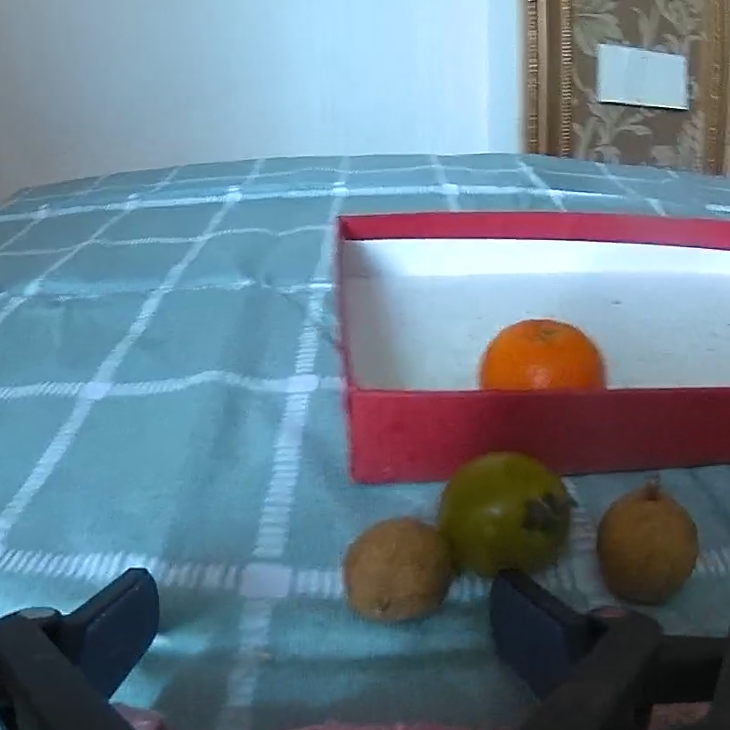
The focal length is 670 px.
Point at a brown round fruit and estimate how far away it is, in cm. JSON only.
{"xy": [396, 563], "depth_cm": 15.3}
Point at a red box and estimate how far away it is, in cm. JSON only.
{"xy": [668, 297], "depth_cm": 32.2}
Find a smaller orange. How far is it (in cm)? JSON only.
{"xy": [535, 353], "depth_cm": 20.5}
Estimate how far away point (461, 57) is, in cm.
85.7
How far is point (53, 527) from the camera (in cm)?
19.6
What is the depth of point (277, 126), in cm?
86.1
